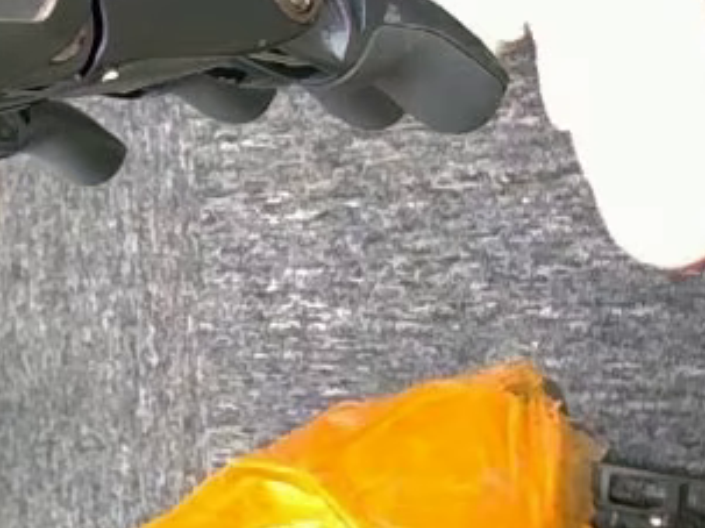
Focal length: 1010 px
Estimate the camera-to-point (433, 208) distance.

Roughly 674 mm.

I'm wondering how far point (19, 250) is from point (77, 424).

Roughly 168 mm.

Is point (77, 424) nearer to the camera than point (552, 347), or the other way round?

Point (552, 347).

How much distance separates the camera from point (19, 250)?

Roughly 888 mm.

